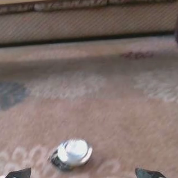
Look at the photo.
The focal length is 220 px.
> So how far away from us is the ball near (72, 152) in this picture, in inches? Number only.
16.7
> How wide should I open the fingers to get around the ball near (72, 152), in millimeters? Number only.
76
